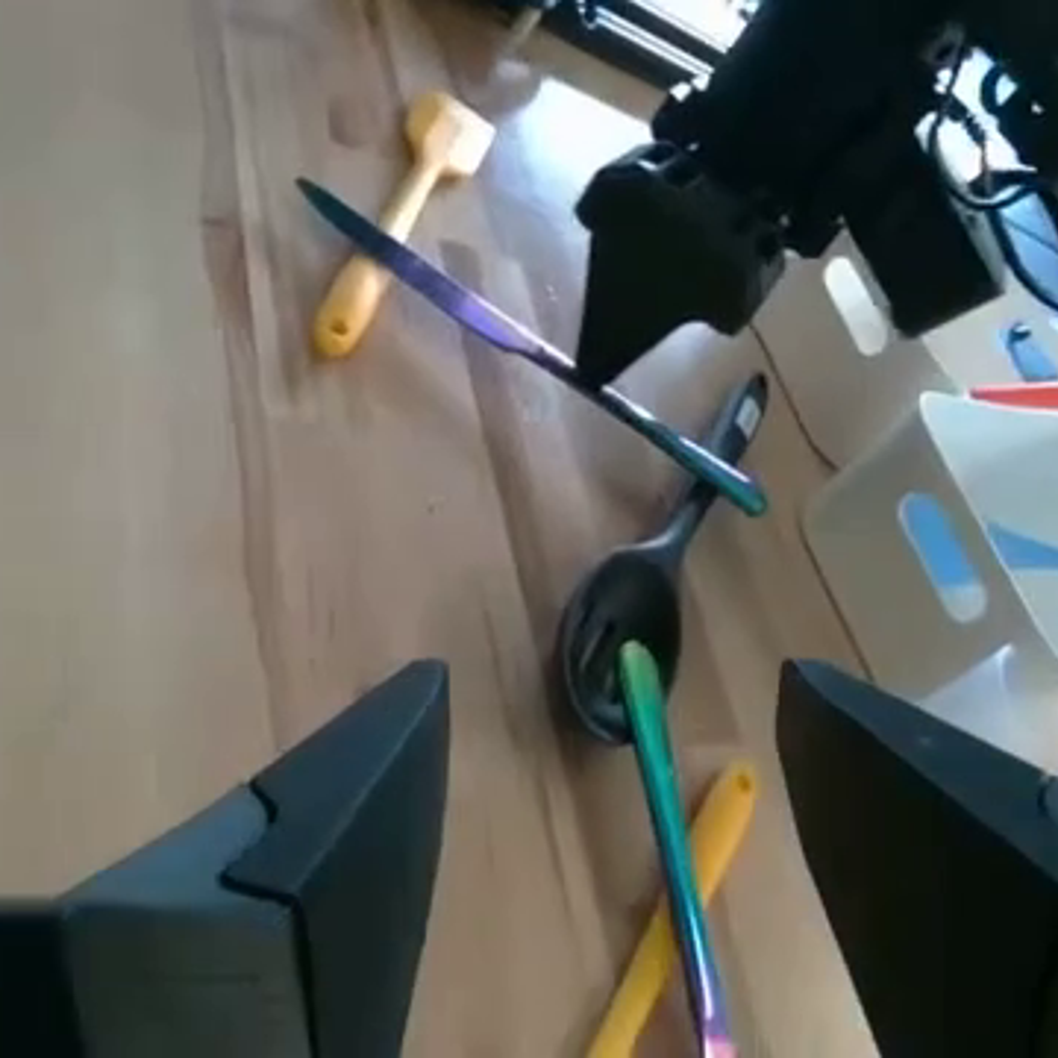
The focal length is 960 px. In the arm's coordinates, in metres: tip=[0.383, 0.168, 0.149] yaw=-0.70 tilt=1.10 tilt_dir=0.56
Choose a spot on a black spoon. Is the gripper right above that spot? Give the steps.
Black spoon: at (624, 618)
Spot straight below the gripper: (220, 971)
Gap right in the image ≈ 0.112 m
Gap up in the image ≈ 0.125 m
Image right, in the arm's axes = (cos(yaw), sin(yaw)) = (cos(-0.70), sin(-0.70)) = (0.765, -0.644)
Image up, in the arm's axes = (-sin(yaw), cos(yaw)) = (0.644, 0.765)
Move = gap right × image right + gap up × image up = 0.112 × (0.765, -0.644) + 0.125 × (0.644, 0.765) = (0.166, 0.023) m
Goal = tip + move = (0.383, 0.168) + (0.166, 0.023) = (0.549, 0.191) m
Length of the move = √(0.166² + 0.023²) = 0.168 m
Lined up (within 0.02 m)? 0.168 ≥ 0.02, so no
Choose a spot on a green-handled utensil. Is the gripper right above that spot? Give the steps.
Green-handled utensil: at (674, 809)
Spot straight below the gripper: (220, 971)
Gap right in the image ≈ 0.130 m
Gap up in the image ≈ 0.062 m
Image right, in the arm's axes = (cos(yaw), sin(yaw)) = (cos(-0.70), sin(-0.70)) = (0.765, -0.644)
Image up, in the arm's axes = (-sin(yaw), cos(yaw)) = (0.644, 0.765)
Move = gap right × image right + gap up × image up = 0.130 × (0.765, -0.644) + 0.062 × (0.644, 0.765) = (0.139, -0.036) m
Goal = tip + move = (0.383, 0.168) + (0.139, -0.036) = (0.522, 0.132) m
Length of the move = √(0.139² + (-0.036)²) = 0.144 m
Lined up (within 0.02 m)? 0.144 ≥ 0.02, so no
